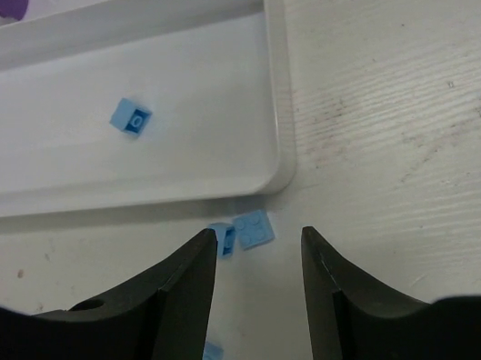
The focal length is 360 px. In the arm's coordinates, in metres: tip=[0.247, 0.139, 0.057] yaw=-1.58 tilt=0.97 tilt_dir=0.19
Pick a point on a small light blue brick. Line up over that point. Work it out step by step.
Small light blue brick: pixel (213, 354)
Going straight down, the gripper lands at: (281, 230)
Error right in the image ≈ -0.037 m
Error up in the image ≈ -0.065 m
Image right, in the arm's axes = (cos(yaw), sin(yaw)) = (cos(-1.58), sin(-1.58)) = (-0.009, -1.000)
Image up, in the arm's axes = (-sin(yaw), cos(yaw)) = (1.000, -0.009)
Move = error right × image right + error up × image up = -0.037 × (-0.009, -1.000) + (-0.065) × (1.000, -0.009) = (-0.065, 0.038) m
New position = tip + move = (0.247, 0.139) + (-0.065, 0.038) = (0.182, 0.177) m
Distance to move = √((-0.065)² + 0.038²) = 0.075 m
Lined up already (within 0.02 m)? 0.075 ≥ 0.02, so no
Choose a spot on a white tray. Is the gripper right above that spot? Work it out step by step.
White tray: pixel (185, 47)
Going straight down, the gripper lands at: (281, 230)
Error right in the image ≈ -0.052 m
Error up in the image ≈ 0.102 m
Image right, in the arm's axes = (cos(yaw), sin(yaw)) = (cos(-1.58), sin(-1.58)) = (-0.009, -1.000)
Image up, in the arm's axes = (-sin(yaw), cos(yaw)) = (1.000, -0.009)
Move = error right × image right + error up × image up = -0.052 × (-0.009, -1.000) + 0.102 × (1.000, -0.009) = (0.102, 0.051) m
New position = tip + move = (0.247, 0.139) + (0.102, 0.051) = (0.349, 0.190) m
Distance to move = √(0.102² + 0.051²) = 0.114 m
Lined up (within 0.02 m)? 0.114 ≥ 0.02, so no
